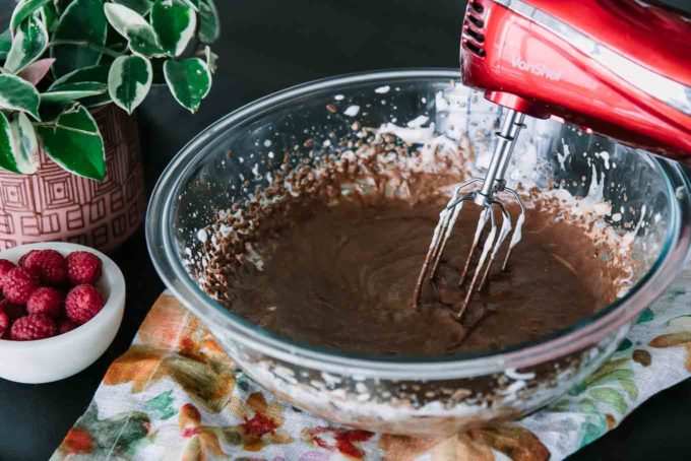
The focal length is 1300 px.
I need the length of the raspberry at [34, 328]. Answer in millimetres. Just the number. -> 21
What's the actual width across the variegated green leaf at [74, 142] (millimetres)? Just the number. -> 28
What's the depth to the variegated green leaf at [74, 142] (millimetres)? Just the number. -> 673
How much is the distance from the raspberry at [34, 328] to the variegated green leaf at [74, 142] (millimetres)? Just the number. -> 101
